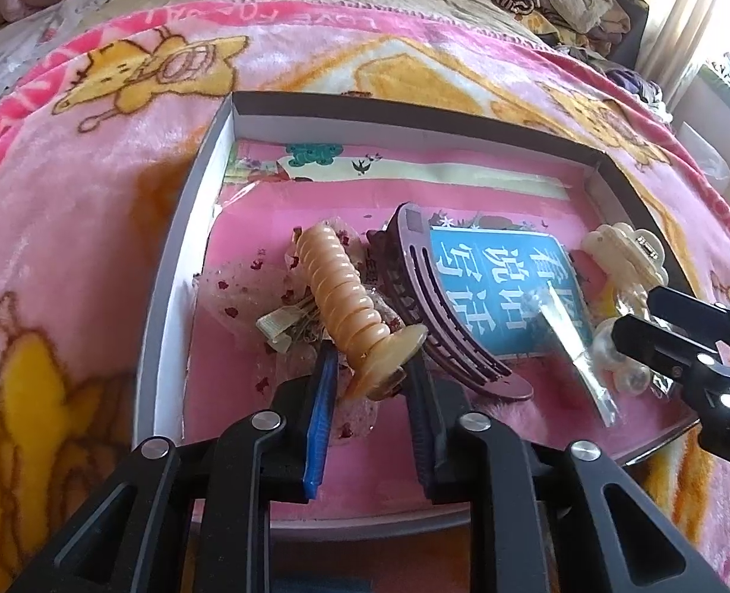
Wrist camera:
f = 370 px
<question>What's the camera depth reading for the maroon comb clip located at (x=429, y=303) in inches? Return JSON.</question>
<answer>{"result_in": 6.2}</answer>
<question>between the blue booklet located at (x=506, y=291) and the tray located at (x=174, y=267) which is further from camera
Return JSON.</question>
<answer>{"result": "blue booklet"}</answer>
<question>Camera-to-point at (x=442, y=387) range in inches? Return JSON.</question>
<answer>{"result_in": 3.7}</answer>
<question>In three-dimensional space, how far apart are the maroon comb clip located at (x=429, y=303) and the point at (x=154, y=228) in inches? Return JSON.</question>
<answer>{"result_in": 5.9}</answer>
